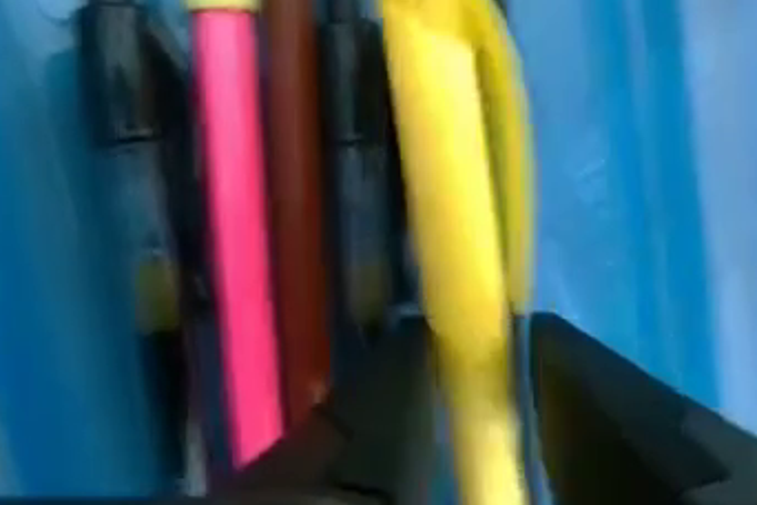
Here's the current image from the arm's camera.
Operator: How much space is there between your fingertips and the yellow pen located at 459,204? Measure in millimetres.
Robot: 26 mm
